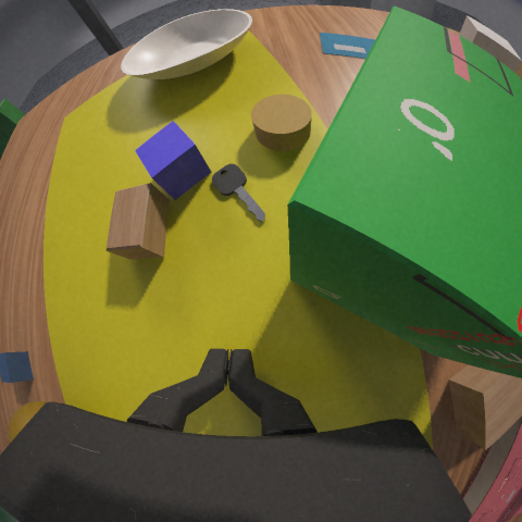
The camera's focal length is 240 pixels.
Right now, the box at pixel x=450, y=209 is 111 millimetres from the gripper tips.
Measured along the approach axis, the fingertips are short of the bowl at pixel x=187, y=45 by 135 millimetres.
For pointing at the cap, the required shift in the wrist image is up.
The side of the gripper that the bowl is on is the left.
